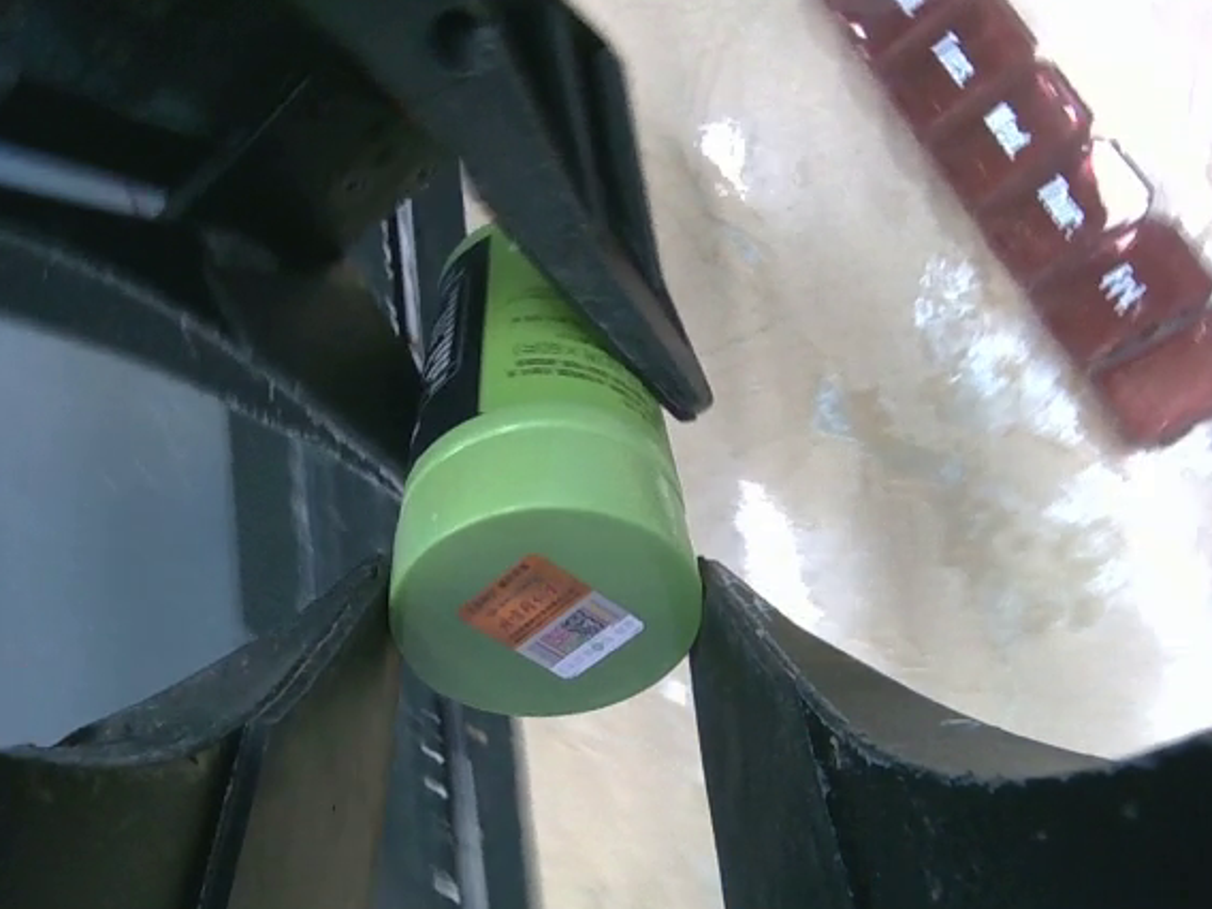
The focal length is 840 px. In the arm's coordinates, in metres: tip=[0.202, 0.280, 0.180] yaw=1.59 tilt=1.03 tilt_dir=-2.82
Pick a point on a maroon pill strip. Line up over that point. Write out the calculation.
Maroon pill strip: pixel (1117, 280)
Going straight down, the gripper lands at: (548, 576)
Offset right in the picture: about 0.107 m
Offset up in the picture: about 0.079 m
Picture right, in the arm's axes = (cos(yaw), sin(yaw)) = (cos(1.59), sin(1.59)) = (-0.019, 1.000)
Picture up, in the arm's axes = (-sin(yaw), cos(yaw)) = (-1.000, -0.019)
Move = offset right * picture right + offset up * picture up = 0.107 * (-0.019, 1.000) + 0.079 * (-1.000, -0.019) = (-0.081, 0.105) m
Goal = tip + move = (0.202, 0.280) + (-0.081, 0.105) = (0.121, 0.385) m
Length of the move = sqrt((-0.081)^2 + 0.105^2) = 0.133 m
Lined up already (within 0.02 m)? 0.133 >= 0.02, so no
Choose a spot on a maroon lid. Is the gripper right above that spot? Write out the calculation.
Maroon lid: pixel (997, 152)
Going straight down, the gripper lands at: (548, 576)
Offset right in the picture: about 0.078 m
Offset up in the picture: about 0.122 m
Picture right, in the arm's axes = (cos(yaw), sin(yaw)) = (cos(1.59), sin(1.59)) = (-0.019, 1.000)
Picture up, in the arm's axes = (-sin(yaw), cos(yaw)) = (-1.000, -0.019)
Move = offset right * picture right + offset up * picture up = 0.078 * (-0.019, 1.000) + 0.122 * (-1.000, -0.019) = (-0.123, 0.076) m
Goal = tip + move = (0.202, 0.280) + (-0.123, 0.076) = (0.079, 0.356) m
Length of the move = sqrt((-0.123)^2 + 0.076^2) = 0.145 m
Lined up (within 0.02 m)? 0.145 >= 0.02, so no
